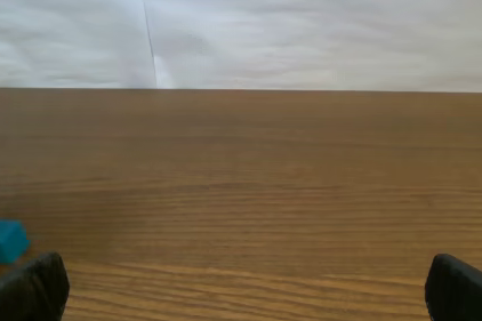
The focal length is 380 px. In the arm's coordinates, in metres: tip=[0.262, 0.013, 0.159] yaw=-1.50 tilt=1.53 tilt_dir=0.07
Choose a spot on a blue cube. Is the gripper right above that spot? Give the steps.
Blue cube: pixel (1, 240)
Spot straight below the gripper: below the picture
Gap right in the picture ≈ -0.218 m
Gap up in the picture ≈ 0.165 m
Picture right, in the arm's axes = (cos(yaw), sin(yaw)) = (cos(-1.50), sin(-1.50)) = (0.071, -0.997)
Picture up, in the arm's axes = (-sin(yaw), cos(yaw)) = (0.997, 0.071)
Move = gap right × picture right + gap up × picture up = -0.218 × (0.071, -0.997) + 0.165 × (0.997, 0.071) = (0.149, 0.229) m
Target = tip + move = (0.262, 0.013) + (0.149, 0.229) = (0.411, 0.242) m
Distance to move = √(0.149² + 0.229²) = 0.273 m
Lined up (within 0.02 m)? 0.273 ≥ 0.02, so no
